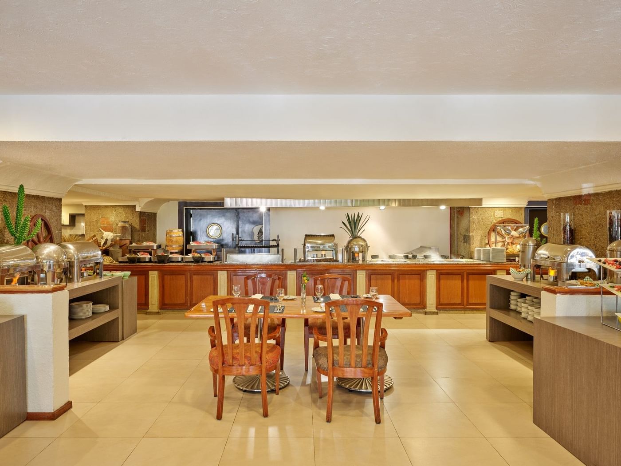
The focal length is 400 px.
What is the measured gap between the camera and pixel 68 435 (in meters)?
3.10

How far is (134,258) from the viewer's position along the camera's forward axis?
7871 millimetres

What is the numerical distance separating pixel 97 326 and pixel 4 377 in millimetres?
2393

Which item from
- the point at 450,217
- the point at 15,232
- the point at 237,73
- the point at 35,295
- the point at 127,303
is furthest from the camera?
the point at 450,217

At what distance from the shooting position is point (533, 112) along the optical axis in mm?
3178

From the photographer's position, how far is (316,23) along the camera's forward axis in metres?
2.07

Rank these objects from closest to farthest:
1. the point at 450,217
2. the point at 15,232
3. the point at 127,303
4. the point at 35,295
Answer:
1. the point at 35,295
2. the point at 15,232
3. the point at 127,303
4. the point at 450,217

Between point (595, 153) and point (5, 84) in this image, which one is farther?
point (595, 153)

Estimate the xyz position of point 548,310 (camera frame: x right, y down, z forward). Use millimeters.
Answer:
(2034, 664, 3432)

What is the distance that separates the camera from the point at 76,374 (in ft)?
14.7

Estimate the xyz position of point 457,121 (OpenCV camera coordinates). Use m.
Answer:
(1.17, -0.89, 3.20)

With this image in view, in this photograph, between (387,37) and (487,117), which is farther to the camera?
(487,117)

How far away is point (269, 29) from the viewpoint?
213cm

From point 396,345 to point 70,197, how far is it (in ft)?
21.7

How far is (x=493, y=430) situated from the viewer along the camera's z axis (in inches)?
126

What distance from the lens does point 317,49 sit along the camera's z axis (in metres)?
2.36

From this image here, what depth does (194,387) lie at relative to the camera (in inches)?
160

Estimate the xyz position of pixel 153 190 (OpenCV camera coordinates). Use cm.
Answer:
(-273, -73, 698)

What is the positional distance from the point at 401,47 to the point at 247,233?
8.52 metres

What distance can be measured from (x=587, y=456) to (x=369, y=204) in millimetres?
6113

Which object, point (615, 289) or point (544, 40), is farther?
point (615, 289)

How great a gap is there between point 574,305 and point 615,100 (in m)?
1.65

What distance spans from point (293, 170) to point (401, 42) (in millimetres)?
2755
